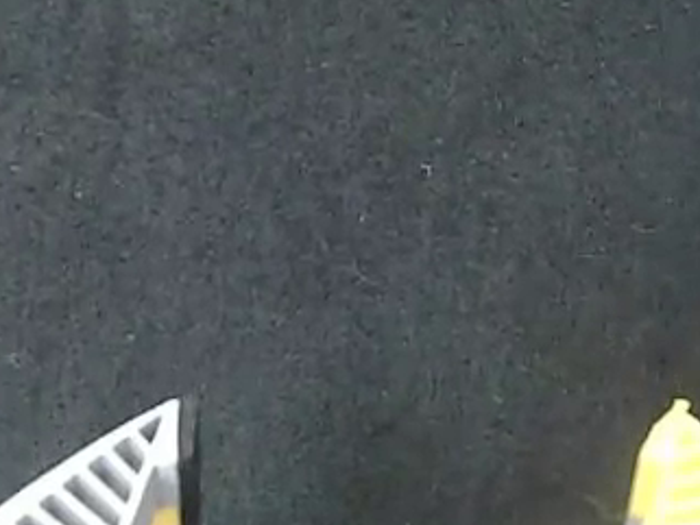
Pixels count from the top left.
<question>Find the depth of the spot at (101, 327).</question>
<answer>Looks like 8 inches.</answer>
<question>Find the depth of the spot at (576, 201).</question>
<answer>Looks like 9 inches.</answer>
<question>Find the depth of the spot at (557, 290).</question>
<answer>Looks like 9 inches.</answer>
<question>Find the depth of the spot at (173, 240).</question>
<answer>Looks like 8 inches.</answer>
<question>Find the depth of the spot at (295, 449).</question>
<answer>Looks like 8 inches.</answer>
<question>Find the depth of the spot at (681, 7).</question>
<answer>Looks like 10 inches.</answer>
